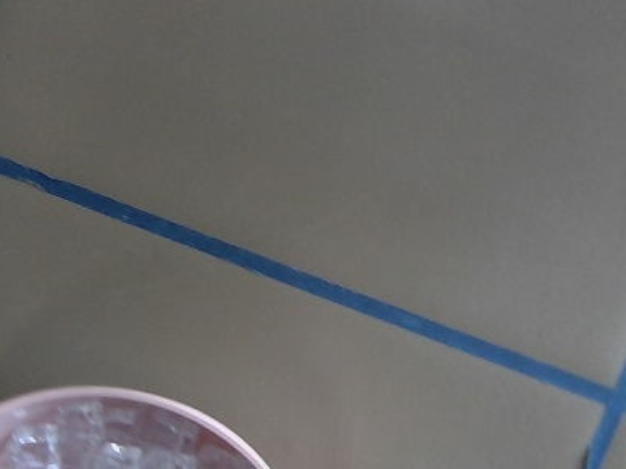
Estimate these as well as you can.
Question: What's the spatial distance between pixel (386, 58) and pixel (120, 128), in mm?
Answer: around 151 mm

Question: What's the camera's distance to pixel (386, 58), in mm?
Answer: around 416 mm

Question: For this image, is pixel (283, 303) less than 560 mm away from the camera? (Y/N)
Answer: Y

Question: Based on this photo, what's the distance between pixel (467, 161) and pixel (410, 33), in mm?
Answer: around 77 mm

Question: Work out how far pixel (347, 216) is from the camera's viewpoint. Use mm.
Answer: around 411 mm

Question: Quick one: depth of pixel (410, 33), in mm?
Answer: around 417 mm

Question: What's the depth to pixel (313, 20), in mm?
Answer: around 418 mm

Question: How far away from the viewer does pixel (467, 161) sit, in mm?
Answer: around 411 mm

